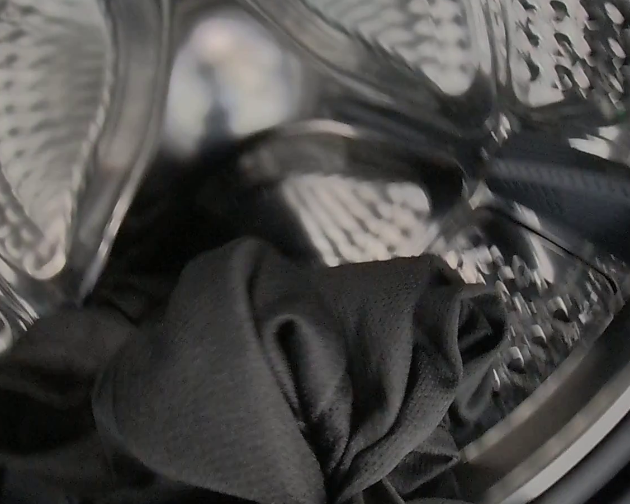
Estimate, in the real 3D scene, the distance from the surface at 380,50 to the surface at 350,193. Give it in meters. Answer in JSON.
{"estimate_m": 0.115}
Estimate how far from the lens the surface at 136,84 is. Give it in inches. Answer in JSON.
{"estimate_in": 5.6}
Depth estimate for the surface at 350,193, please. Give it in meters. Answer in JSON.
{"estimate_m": 0.244}
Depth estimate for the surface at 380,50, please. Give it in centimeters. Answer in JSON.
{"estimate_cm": 19.5}
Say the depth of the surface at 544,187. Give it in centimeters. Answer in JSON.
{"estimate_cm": 19.0}
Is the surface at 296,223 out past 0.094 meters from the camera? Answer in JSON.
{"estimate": true}
